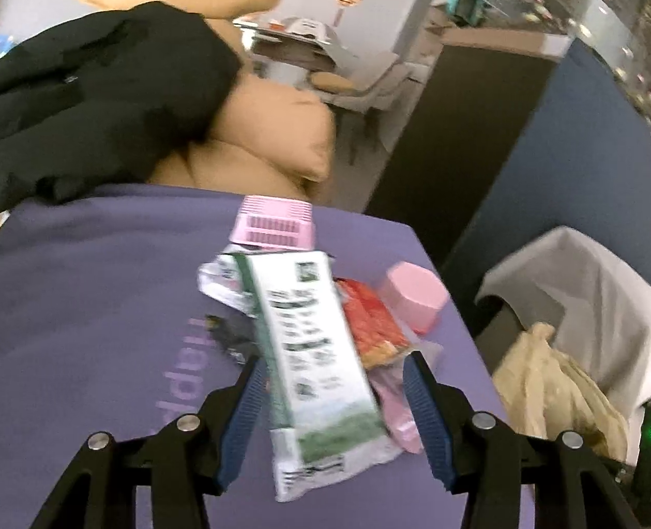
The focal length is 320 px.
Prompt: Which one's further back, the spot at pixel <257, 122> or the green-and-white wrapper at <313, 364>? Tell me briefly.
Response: Looks like the spot at pixel <257, 122>.

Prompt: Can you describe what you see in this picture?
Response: A two-fingered gripper faces a purple surface holding a pile of wrappers and pink items, with a tan padded seat draped in black fabric behind it and a dark bin-like box with crumpled plastic to the right.

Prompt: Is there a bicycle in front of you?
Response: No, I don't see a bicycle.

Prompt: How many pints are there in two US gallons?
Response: 16 pints

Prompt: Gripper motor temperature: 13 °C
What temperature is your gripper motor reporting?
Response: My gripper motor is reporting 13 °C.

